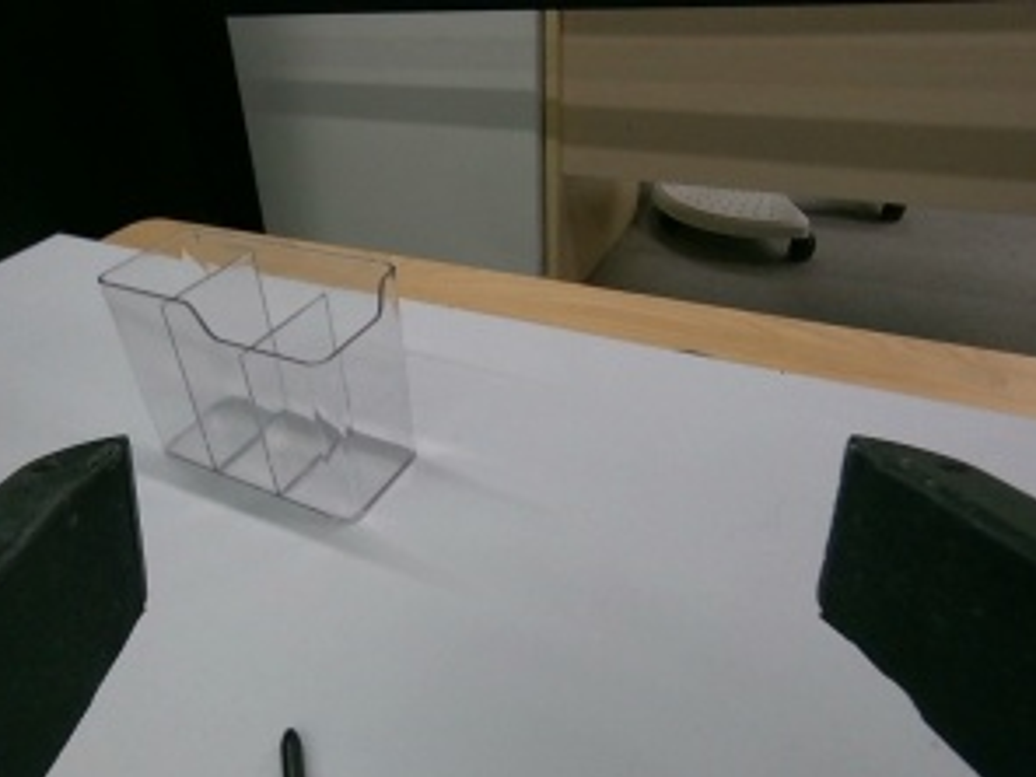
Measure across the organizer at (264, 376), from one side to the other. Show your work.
Physical size ≈ 11.2 cm
Edge pixels: (253, 253), (261, 488)
Apparent size = sqrt((261 - 253)^2 + (488 - 253)^2) = 235 px
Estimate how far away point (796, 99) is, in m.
1.263
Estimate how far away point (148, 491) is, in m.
0.377
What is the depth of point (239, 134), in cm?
162.6
